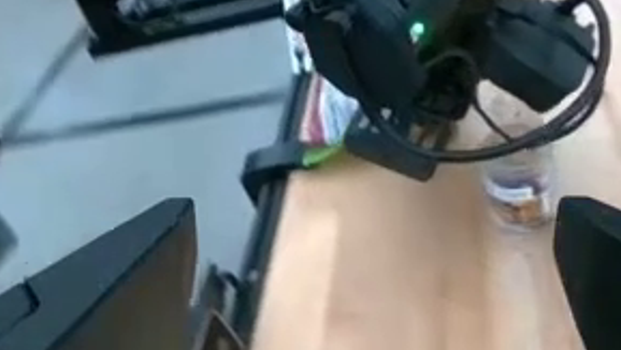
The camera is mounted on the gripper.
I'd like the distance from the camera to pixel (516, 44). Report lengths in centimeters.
36.3

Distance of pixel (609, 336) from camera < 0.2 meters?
Yes.

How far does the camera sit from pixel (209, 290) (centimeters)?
40.2

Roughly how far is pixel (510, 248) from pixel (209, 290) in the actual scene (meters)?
0.174

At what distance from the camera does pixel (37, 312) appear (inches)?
2.7

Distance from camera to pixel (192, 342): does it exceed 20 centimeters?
Yes.

